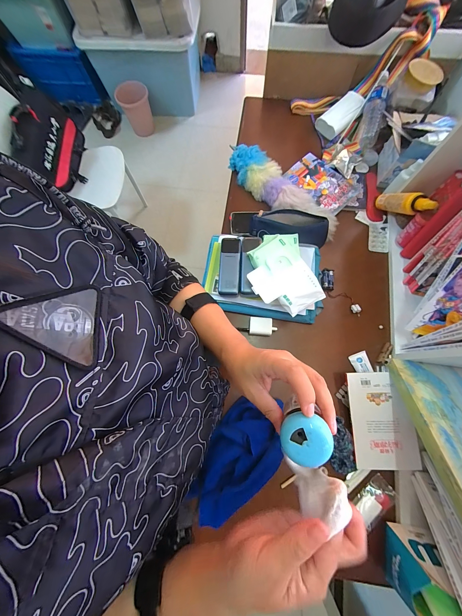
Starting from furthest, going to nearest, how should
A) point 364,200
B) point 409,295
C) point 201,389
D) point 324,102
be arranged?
1. point 324,102
2. point 364,200
3. point 409,295
4. point 201,389

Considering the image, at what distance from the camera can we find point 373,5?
1.894ft

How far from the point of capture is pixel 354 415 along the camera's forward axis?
0.55 meters

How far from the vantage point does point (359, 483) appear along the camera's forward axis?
52.5cm

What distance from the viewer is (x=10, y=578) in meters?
0.13

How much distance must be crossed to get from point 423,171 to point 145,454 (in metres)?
0.83

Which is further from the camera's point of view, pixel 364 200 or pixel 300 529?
pixel 364 200

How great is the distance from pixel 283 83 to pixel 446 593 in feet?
4.37

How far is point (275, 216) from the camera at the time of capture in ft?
2.04

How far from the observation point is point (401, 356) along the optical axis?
568mm

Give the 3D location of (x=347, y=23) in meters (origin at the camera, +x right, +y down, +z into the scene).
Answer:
(0.314, -0.765, 0.620)

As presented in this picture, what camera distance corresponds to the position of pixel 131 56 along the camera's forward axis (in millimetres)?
1757

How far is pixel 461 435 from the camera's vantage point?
16.83 inches

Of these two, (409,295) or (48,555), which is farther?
(409,295)

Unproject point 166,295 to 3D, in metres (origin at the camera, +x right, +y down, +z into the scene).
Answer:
(-0.096, -0.018, 0.344)

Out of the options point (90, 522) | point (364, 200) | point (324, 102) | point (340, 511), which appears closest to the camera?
point (90, 522)

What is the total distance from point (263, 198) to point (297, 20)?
1.579 ft

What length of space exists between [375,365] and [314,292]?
0.846ft

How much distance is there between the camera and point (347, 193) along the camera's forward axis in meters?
0.70

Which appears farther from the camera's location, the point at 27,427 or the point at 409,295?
the point at 409,295

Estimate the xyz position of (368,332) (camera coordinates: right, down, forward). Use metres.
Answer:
(0.369, 0.067, 0.617)

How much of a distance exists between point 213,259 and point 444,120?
0.77 m

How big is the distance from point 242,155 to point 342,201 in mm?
345
